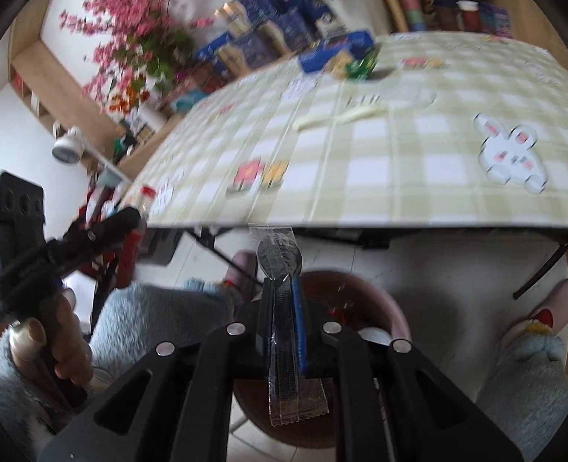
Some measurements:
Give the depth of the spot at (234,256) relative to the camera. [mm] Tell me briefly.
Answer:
Looks like 848 mm.
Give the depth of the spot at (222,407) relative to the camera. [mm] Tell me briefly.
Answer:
Looks like 46 mm.
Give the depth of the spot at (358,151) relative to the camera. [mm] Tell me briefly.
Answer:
Looks like 193 mm.
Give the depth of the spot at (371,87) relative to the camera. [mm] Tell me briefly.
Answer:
Looks like 246 mm.
